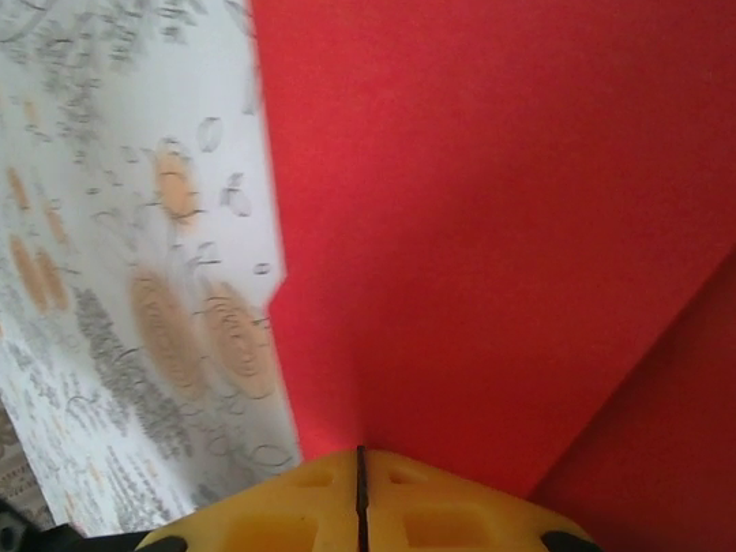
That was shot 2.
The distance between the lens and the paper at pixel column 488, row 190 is 0.063 metres.
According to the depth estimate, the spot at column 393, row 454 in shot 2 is 0.086 metres from the camera.
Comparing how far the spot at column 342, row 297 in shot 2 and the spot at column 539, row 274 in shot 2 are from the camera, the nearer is the spot at column 539, row 274 in shot 2.
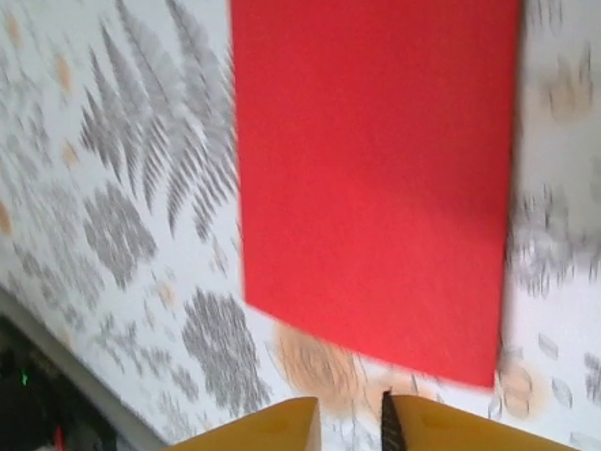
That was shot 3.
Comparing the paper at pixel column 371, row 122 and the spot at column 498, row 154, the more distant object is the paper at pixel column 371, row 122.
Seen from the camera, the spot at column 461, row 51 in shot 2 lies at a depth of 0.060 metres.
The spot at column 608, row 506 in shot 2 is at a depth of 0.067 metres.
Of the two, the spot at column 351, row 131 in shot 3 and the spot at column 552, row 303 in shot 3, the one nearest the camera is the spot at column 552, row 303 in shot 3.
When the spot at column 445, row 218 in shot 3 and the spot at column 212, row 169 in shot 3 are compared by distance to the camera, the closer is the spot at column 445, row 218 in shot 3.
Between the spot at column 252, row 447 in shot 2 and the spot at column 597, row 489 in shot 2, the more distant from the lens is the spot at column 252, row 447 in shot 2.
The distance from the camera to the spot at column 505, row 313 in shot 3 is 0.129 metres.
